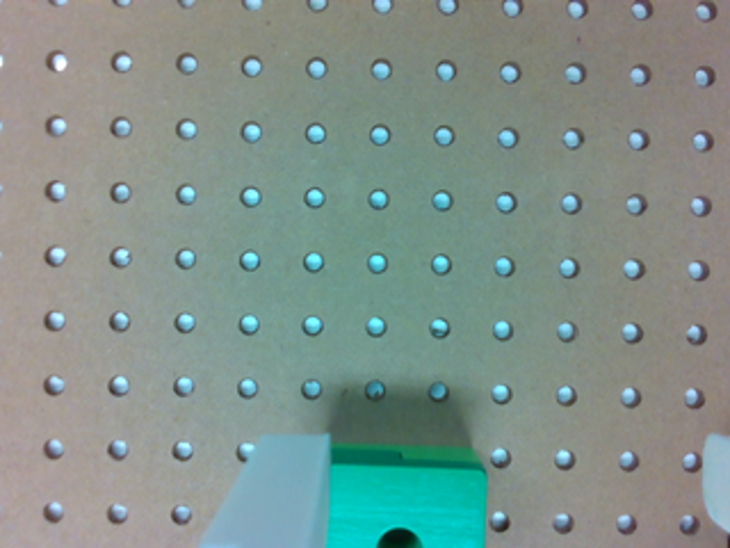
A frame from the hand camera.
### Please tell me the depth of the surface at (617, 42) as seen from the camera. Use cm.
27.5 centimetres

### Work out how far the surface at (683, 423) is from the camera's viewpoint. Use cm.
27.9 centimetres

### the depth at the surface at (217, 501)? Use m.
0.279 metres

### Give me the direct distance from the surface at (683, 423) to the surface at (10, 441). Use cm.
26.6 centimetres

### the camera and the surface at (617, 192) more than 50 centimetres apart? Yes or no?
no

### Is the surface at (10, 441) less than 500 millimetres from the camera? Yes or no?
yes

